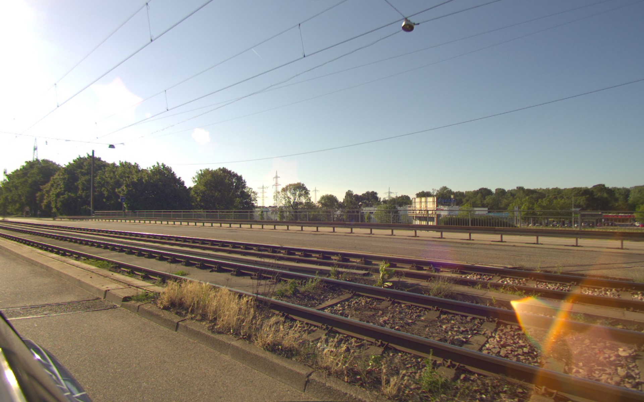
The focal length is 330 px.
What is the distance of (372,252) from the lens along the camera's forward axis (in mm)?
10936

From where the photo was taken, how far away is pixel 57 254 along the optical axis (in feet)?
33.2

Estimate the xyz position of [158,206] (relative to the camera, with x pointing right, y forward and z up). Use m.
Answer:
(-24.84, 52.40, -1.04)

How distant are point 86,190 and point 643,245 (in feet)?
252

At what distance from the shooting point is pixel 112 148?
108 feet

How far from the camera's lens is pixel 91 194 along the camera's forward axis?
62098 millimetres

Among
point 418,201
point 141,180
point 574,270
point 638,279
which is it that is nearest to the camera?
point 638,279

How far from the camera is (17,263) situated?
8.77 m

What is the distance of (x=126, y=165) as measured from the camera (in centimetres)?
6230

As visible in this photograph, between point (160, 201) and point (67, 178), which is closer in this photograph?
point (160, 201)

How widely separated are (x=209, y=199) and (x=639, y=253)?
75.3 m

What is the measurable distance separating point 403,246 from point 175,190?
54.2m

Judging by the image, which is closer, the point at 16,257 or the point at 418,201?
the point at 16,257

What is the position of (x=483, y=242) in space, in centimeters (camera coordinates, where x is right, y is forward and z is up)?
(733, 1472, -180)

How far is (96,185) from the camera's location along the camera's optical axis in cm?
5945

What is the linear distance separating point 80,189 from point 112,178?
11650 mm

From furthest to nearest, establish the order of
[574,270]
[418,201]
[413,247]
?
[418,201]
[413,247]
[574,270]

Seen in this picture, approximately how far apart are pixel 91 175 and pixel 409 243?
233ft

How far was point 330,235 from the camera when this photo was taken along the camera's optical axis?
64.7 ft

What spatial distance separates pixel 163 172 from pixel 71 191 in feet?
93.3

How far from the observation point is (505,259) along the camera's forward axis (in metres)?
9.52

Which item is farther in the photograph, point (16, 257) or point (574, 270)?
point (16, 257)

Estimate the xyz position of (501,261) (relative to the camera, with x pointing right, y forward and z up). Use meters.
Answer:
(5.07, 9.17, -1.64)
